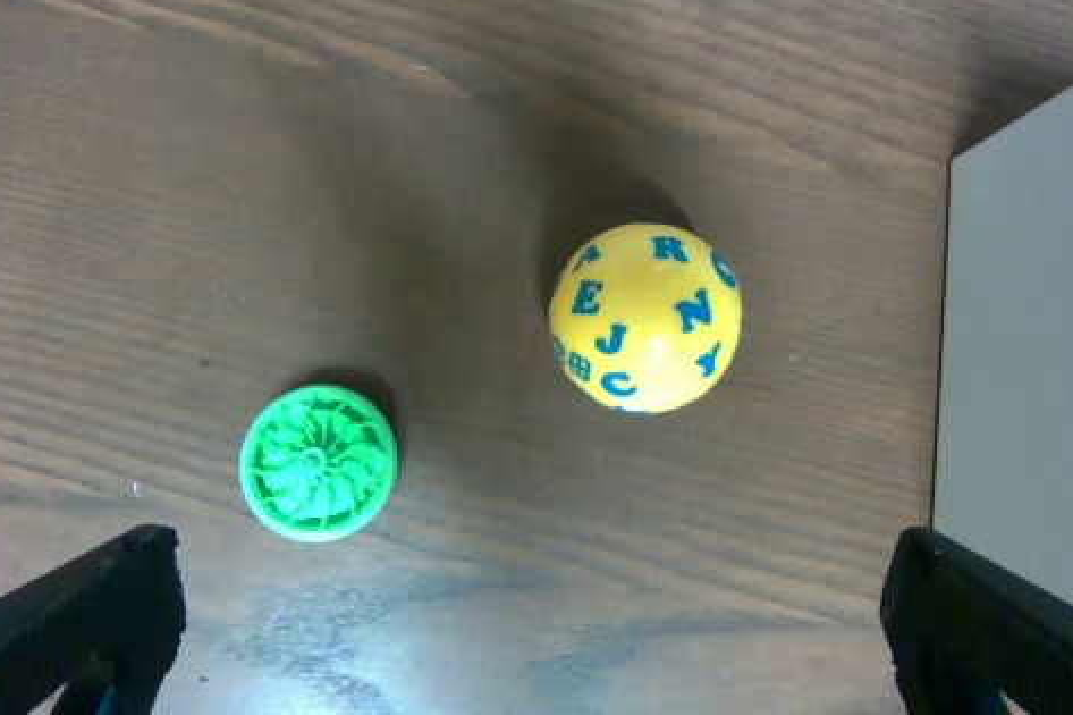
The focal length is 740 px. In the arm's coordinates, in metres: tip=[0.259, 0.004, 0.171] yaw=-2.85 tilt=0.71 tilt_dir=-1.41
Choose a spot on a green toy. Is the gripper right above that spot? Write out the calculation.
Green toy: at (318, 455)
Spot straight below the gripper: (462, 518)
Error right in the picture ≈ -0.049 m
Error up in the picture ≈ 0.021 m
Picture right, in the arm's axes = (cos(yaw), sin(yaw)) = (cos(-2.85), sin(-2.85)) = (-0.958, -0.287)
Picture up, in the arm's axes = (-sin(yaw), cos(yaw)) = (0.287, -0.958)
Move = error right × picture right + error up × picture up = -0.049 × (-0.958, -0.287) + 0.021 × (0.287, -0.958) = (0.053, -0.006) m
New position = tip + move = (0.259, 0.004) + (0.053, -0.006) = (0.312, -0.002) m
Length of the move = √(0.053² + (-0.006)²) = 0.053 m
Lined up (within 0.02 m)? 0.053 ≥ 0.02, so no
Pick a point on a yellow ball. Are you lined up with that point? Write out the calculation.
Yellow ball: at (645, 309)
Spot straight below the gripper: (462, 518)
Error right in the picture ≈ 0.053 m
Error up in the picture ≈ 0.065 m
Picture right, in the arm's axes = (cos(yaw), sin(yaw)) = (cos(-2.85), sin(-2.85)) = (-0.958, -0.287)
Picture up, in the arm's axes = (-sin(yaw), cos(yaw)) = (0.287, -0.958)
Move = error right × picture right + error up × picture up = 0.053 × (-0.958, -0.287) + 0.065 × (0.287, -0.958) = (-0.032, -0.077) m
New position = tip + move = (0.259, 0.004) + (-0.032, -0.077) = (0.227, -0.073) m
Length of the move = √((-0.032)² + (-0.077)²) = 0.083 m
Lined up (within 0.02 m)? 0.083 ≥ 0.02, so no
